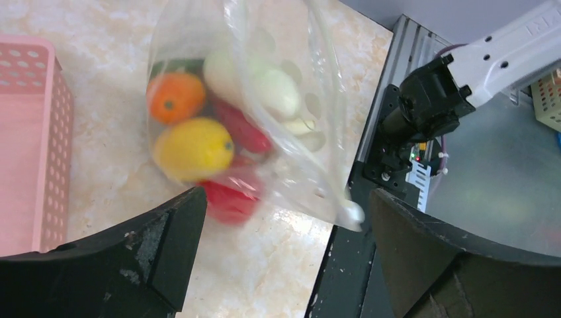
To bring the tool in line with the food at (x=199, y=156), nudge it left.
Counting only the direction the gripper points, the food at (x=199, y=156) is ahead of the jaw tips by 0.08 m.
